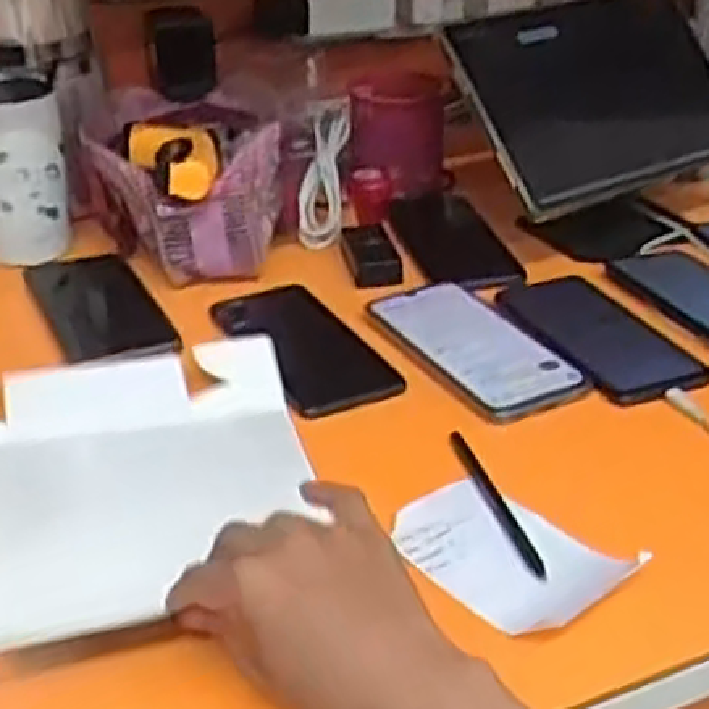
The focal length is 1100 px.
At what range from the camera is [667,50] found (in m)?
0.913

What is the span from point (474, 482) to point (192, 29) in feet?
2.023

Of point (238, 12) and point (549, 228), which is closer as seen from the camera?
point (549, 228)

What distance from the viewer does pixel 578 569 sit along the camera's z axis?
1.712ft

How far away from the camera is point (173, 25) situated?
105.6 cm

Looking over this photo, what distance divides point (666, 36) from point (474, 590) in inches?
22.71

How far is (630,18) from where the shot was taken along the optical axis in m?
0.913

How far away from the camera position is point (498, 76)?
83.2 centimetres

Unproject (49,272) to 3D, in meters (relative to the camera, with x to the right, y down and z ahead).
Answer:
(-0.239, -0.063, 0.878)

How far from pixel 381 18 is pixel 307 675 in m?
0.769

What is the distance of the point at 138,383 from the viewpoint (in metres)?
0.695

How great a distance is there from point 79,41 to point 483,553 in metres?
0.563

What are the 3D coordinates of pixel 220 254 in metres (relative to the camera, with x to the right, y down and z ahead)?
(-0.097, -0.072, 0.813)

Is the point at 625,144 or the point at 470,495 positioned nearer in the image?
the point at 470,495

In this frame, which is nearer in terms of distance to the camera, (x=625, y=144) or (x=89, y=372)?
(x=89, y=372)

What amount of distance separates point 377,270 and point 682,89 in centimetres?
29.1

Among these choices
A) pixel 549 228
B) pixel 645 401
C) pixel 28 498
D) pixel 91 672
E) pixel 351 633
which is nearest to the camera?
pixel 351 633

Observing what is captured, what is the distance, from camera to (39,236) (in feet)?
2.810

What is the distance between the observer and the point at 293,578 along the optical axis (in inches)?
16.61

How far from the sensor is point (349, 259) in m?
0.876

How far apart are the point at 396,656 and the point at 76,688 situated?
0.467 ft

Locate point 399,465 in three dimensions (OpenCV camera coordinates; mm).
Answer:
(26, 64, 624)

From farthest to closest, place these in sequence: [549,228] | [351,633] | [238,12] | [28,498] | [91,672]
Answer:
[238,12], [549,228], [28,498], [91,672], [351,633]
